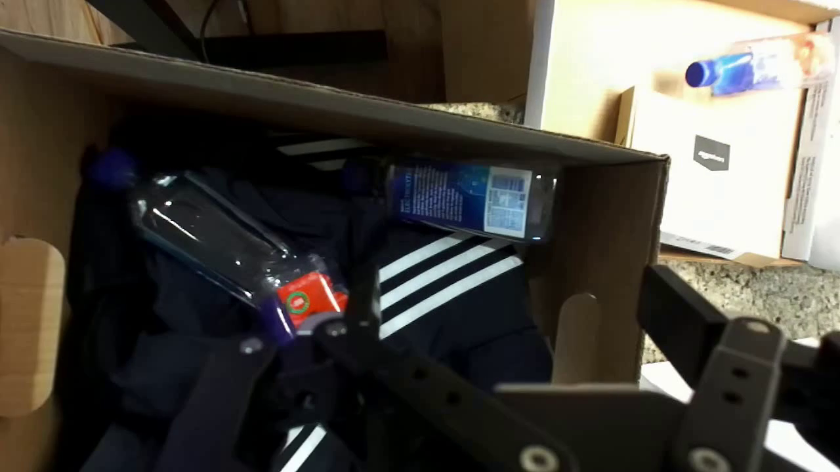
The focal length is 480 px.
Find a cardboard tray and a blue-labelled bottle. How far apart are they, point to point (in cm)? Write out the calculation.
Cardboard tray: pixel (603, 52), depth: about 56.3 cm
Blue-labelled bottle: pixel (462, 196), depth: about 36.6 cm
Difference across the image: about 25.9 cm
Depth difference = 56.3 - 36.6 = 19.7 cm
Total distance = sqrt(difference across the image^2 + depth difference^2) = sqrt(25.9^2 + 19.7^2) = 32.5 cm
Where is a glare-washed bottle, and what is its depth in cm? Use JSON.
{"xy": [761, 68], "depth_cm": 59.1}
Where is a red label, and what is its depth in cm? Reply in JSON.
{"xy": [312, 295], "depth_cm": 35.5}
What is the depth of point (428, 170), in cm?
36.7
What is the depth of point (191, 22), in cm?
119.4
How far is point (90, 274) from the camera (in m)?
0.346
